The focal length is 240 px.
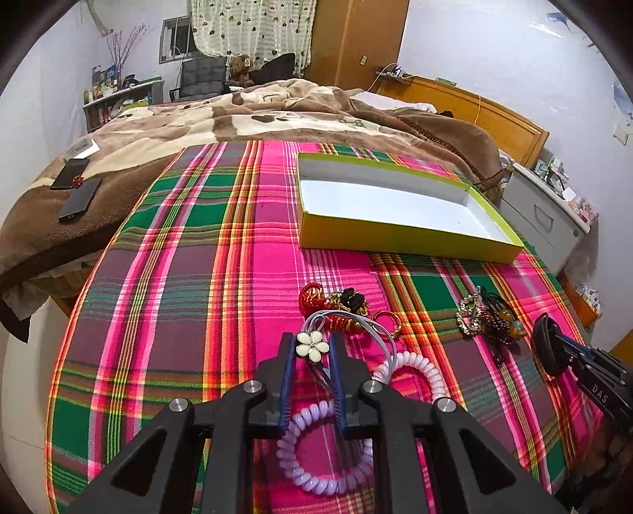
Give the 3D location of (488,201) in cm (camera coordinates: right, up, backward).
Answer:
(36.0, 15.5, -38.8)

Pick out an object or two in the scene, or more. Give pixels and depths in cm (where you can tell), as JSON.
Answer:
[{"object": "pale blue hair tie", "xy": [362, 321]}, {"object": "plaid cloth", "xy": [198, 277], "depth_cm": 16.5}, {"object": "lilac coil band", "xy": [317, 480]}, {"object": "cream flower charm", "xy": [313, 345], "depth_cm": 11.6}, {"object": "pink coil band", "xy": [419, 366]}]

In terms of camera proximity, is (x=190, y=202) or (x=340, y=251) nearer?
(x=340, y=251)

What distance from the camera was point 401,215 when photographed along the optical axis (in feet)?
0.864

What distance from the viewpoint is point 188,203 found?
0.741 feet

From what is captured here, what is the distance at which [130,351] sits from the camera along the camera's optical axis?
116 mm

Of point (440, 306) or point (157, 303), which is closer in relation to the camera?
point (157, 303)

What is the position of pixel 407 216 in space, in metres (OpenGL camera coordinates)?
(0.109, 0.070, -0.264)

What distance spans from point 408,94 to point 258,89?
3.724 feet

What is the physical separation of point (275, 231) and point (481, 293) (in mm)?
205

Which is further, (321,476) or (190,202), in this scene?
(190,202)

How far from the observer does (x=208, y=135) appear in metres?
0.557

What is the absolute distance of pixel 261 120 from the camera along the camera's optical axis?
66.8 cm

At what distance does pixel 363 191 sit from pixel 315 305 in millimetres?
194

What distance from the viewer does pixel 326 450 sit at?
0.333ft

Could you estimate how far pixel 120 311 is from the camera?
0.132m

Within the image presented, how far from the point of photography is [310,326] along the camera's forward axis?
0.139 metres

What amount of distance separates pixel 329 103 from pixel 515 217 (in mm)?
1033
